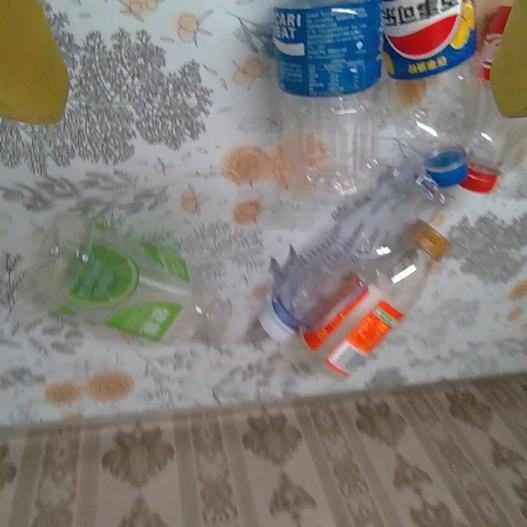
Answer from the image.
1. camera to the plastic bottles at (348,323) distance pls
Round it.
~37 centimeters
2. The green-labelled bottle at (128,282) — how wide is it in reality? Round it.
~7 centimeters
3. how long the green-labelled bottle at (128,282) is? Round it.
~16 centimeters
